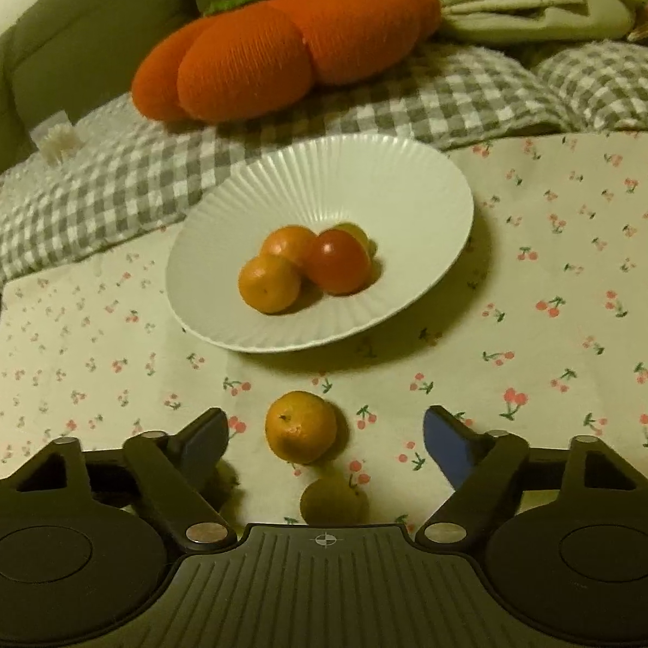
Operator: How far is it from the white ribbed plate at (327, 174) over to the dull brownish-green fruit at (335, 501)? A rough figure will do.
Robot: 10 inches
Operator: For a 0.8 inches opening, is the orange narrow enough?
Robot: no
